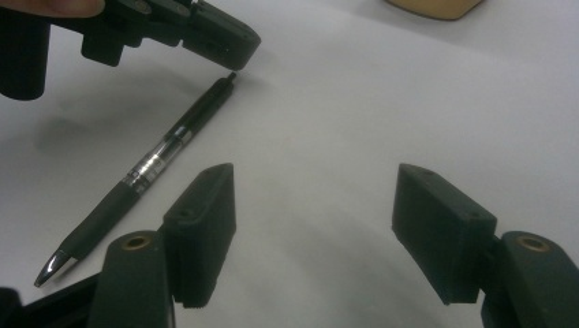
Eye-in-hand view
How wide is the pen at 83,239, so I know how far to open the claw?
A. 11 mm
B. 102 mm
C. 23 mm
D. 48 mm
A
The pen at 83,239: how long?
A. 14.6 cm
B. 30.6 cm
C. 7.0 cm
A
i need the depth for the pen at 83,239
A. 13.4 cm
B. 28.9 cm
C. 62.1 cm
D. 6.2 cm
A
